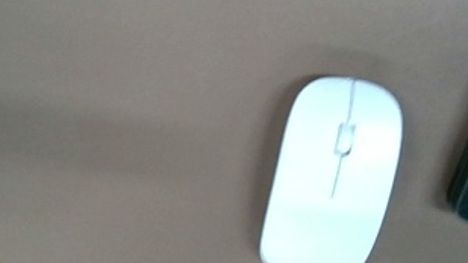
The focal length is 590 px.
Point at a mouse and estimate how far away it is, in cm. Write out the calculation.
Position in the image: (340, 153)
Endpoints: (277, 167), (389, 193)
Size in the image = sqrt((389 - 277)^2 + (193 - 167)^2) = 115 px
Actual size ≈ 5.5 cm
Distance from the camera = focal length * actual size / size in the image = 590 * 5.5 / 115 = 28.2 cm
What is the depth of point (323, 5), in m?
0.279
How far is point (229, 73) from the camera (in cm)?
29.2
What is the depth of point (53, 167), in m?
0.314
